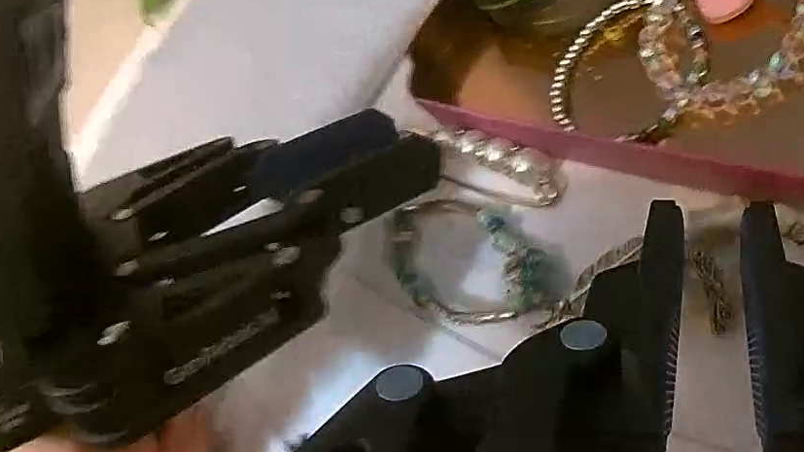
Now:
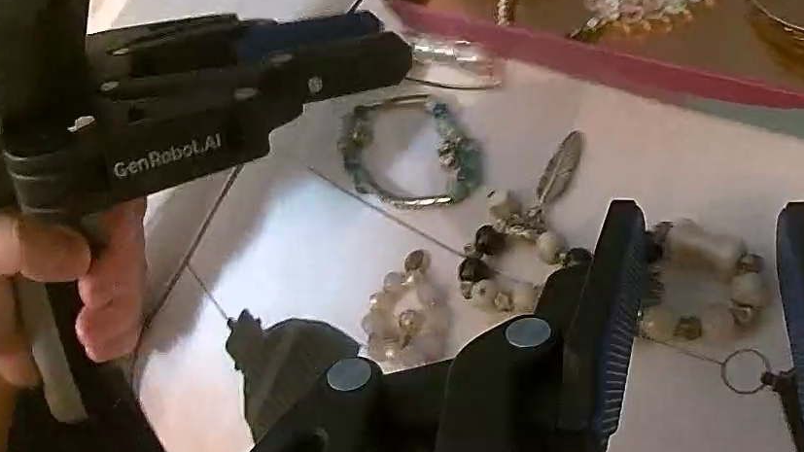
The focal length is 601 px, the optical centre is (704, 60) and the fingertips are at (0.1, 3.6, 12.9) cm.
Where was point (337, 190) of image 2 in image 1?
[395, 309]
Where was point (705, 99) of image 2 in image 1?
out of view
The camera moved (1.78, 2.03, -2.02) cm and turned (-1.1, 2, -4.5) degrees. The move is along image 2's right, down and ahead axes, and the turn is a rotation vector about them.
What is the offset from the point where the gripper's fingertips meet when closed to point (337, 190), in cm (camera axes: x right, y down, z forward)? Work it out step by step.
In image 1: (395, 309)
Lens distortion: too large to triangulate
Depth by eye ≈ 17.2 cm
Right of the camera ≈ -12.4 cm
Down from the camera ≈ 4.4 cm
From the fingertips = (right, down, depth) − fingertips = (-12.4, 4.4, 17.2) − (0.1, 3.6, 12.9) = (-12.5, 0.8, 4.3) cm
Between the fingers? no
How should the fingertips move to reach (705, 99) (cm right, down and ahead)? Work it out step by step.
In image 1: out of view, so can't triangulate
Depth by eye ≈ 15.1 cm
Right of the camera = (x − centre x) × depth / focal length = (705 − 704) × 15.1 / 601 = 0.0 cm
Down from the camera = (y − centre y) × depth / focal length = (99 − 60) × 15.1 / 601 = 1.0 cm
From the fingertips = (right, down, depth) − fingertips = (0.0, 1.0, 15.1) − (0.1, 3.6, 12.9) = (-0.1, -2.6, 2.2) cm
Between the fingers? no
